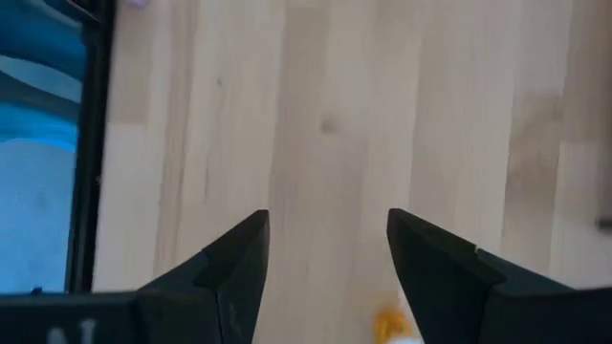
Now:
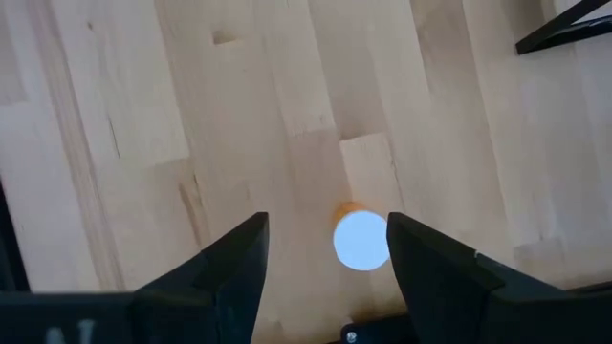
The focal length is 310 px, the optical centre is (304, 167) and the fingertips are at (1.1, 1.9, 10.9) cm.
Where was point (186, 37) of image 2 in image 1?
[297, 117]
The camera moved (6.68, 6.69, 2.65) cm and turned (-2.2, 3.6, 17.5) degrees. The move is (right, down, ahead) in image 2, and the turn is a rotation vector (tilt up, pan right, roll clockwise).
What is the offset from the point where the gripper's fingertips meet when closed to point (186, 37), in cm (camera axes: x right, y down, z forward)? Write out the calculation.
In image 1: (297, 117)
Lens distortion: small
Corrected for the turn = (297, 117) rotated by (2.2, -3.6, -17.5) degrees = (261, 112)
Parallax in x = 261 − 186 = 75 px
Pixels from centre = 261 − 304 = -43 px
Depth = (focal length × move right − pixels from centre × move ahead) ÷ parallax = (310 × 6.68 − (-43) × 2.65) ÷ 75 = (2070.8 − (-113.95)) ÷ 75 = 2184.75 ÷ 75 = 29.1 cm
Right of the camera ≈ -11.2 cm
Down from the camera ≈ -12.3 cm
From the fingertips = (right, down, depth) − fingertips = (-11.2, -12.3, 29.1) − (1.1, 1.9, 10.9) = (-12.3, -14.2, 18.2) cm
Is that point where the fingertips would close? no
